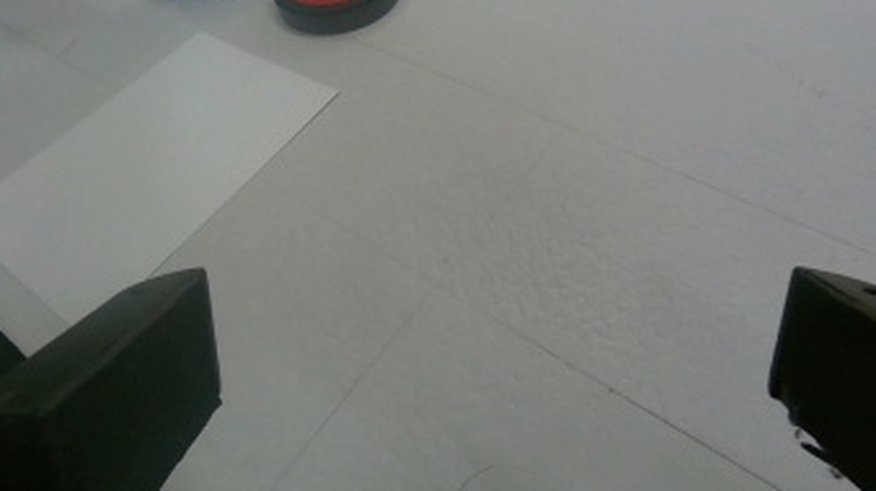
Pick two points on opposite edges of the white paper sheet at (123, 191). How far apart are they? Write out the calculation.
Real span ≈ 14.6 cm
Endpoints: (16, 272), (285, 70)
Apparent span = √((285 - 16)² + (272 - 70)²) = 336 px
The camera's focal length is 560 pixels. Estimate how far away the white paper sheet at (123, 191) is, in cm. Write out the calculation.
Distance = focal length × real span / apparent span = 560 × 14.6 / 336 = 24.3 cm
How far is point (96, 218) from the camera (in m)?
0.24
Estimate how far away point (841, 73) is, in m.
0.24
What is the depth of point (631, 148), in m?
0.23
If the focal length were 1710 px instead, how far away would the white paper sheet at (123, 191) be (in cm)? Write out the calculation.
Distance = focal length × real span / apparent span = 1710 × 14.6 / 336 = 74.3 cm
